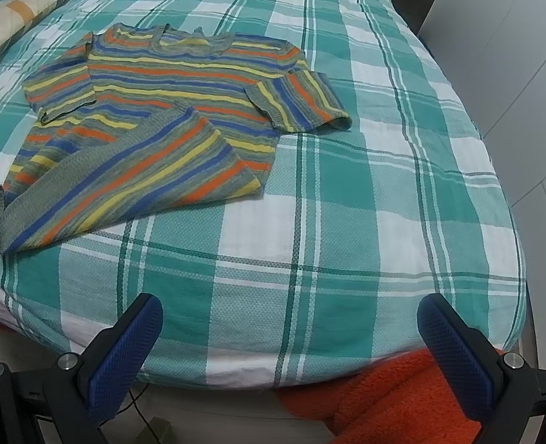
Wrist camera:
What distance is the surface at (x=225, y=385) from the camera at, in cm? 30.3 cm
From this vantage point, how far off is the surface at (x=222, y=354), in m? 0.292 m
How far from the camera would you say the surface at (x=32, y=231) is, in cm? 25.2 cm
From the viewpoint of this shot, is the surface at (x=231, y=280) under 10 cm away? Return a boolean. False
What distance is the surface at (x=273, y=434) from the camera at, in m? 0.591 m
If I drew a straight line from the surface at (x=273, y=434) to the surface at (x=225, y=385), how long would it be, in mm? 437 mm
